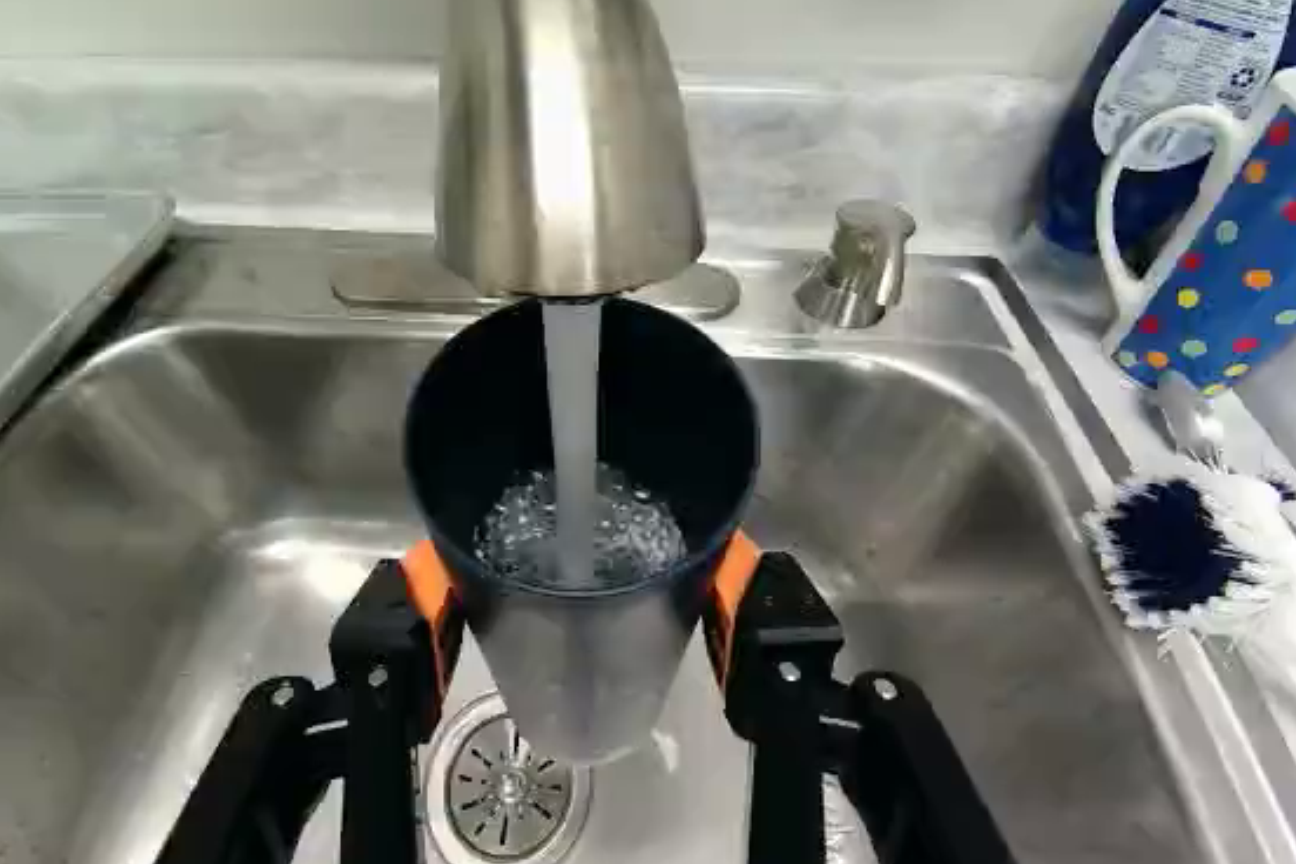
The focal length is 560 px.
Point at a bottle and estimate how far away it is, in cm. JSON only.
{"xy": [1191, 57], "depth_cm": 25.9}
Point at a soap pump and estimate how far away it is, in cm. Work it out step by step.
Pixel: (860, 266)
Edges: (829, 249), (899, 287)
Size in the image = √((899 - 829)² + (287 - 249)²) = 80 px
True size ≈ 4.5 cm
Depth = focal length · true size / size in the image = 560 · 4.5 / 80 = 31.5 cm
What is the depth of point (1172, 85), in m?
0.270
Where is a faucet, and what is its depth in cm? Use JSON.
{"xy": [562, 106], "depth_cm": 9.5}
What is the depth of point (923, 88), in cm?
33.9
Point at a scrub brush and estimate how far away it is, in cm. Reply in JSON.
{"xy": [1189, 545], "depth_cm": 20.4}
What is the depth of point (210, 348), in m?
0.356
